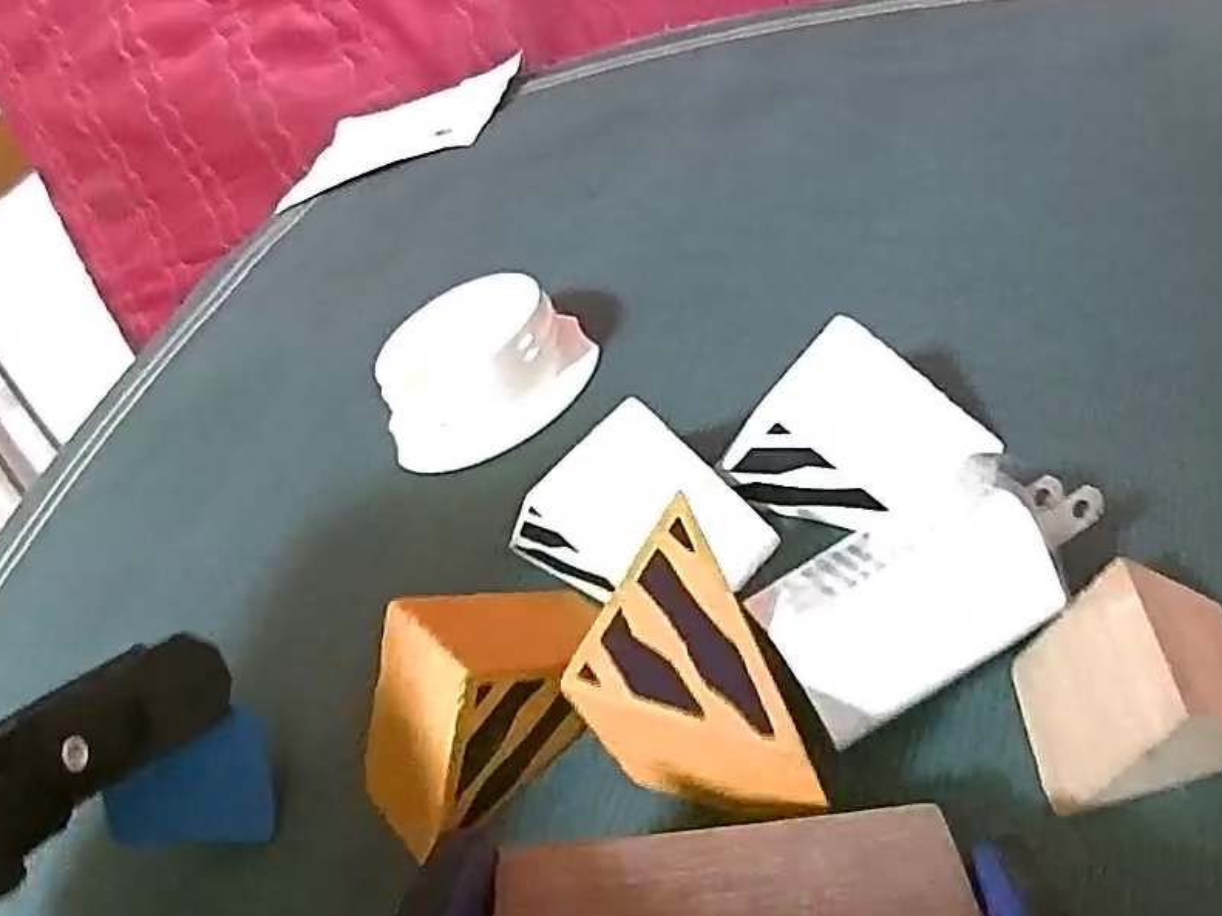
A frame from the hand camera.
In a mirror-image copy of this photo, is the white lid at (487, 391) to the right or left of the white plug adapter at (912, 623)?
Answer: Right.
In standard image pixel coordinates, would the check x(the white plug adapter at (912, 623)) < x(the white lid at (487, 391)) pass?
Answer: No.
